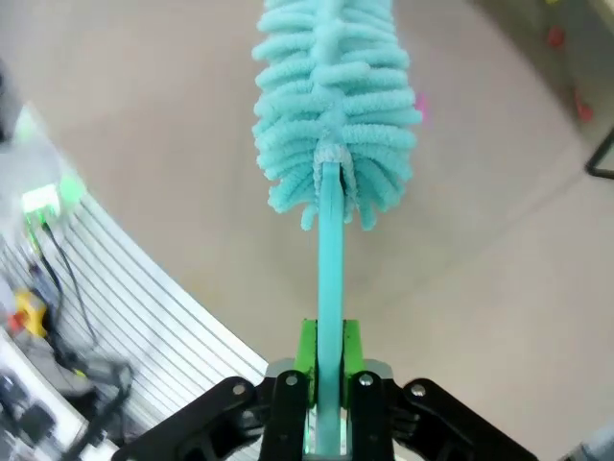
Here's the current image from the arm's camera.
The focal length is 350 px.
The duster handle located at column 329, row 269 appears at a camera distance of 4.6 inches.
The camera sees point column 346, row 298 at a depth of 13.0 inches.
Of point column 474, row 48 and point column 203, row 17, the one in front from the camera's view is point column 474, row 48.
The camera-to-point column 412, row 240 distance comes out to 11.8 inches.
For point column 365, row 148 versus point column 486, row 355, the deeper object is point column 486, row 355.
